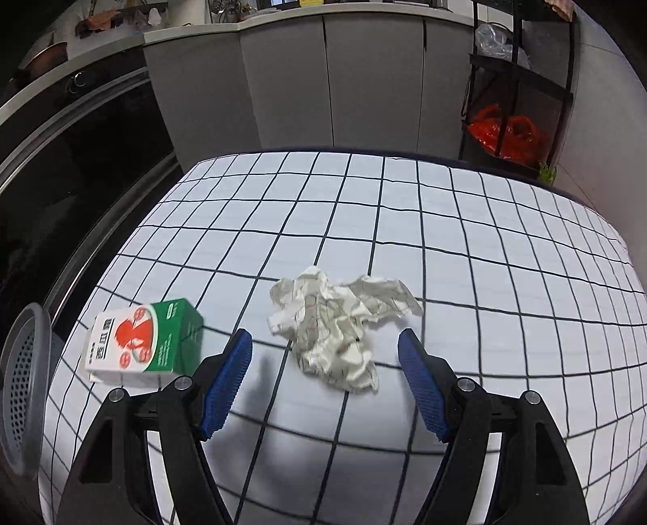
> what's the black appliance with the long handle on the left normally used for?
Baking or roasting food
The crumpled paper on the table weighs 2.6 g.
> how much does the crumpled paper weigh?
It weighs 2.6 g.
> Tell me the distance between the camera and the checked tablecloth at pixel (485, 250). In mm, please. Reply in plain English.
The checked tablecloth at pixel (485, 250) has a depth from the camera of 175mm.
> The spot at (343, 181) vs the spot at (328, 425): how much deeper into the scene is the first (mm)? Reply in plain English.
Along the optical axis, the spot at (343, 181) lies beyond the spot at (328, 425) by 131mm.
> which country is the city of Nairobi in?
Nairobi is in Kenya.
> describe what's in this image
A two-fingered gripper with blue pads hovers over a grid-patterned table holding a crumpled piece of paper and a small carton, with grey kitchen cabinets behind.
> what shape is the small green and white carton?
It's a rectangular box.
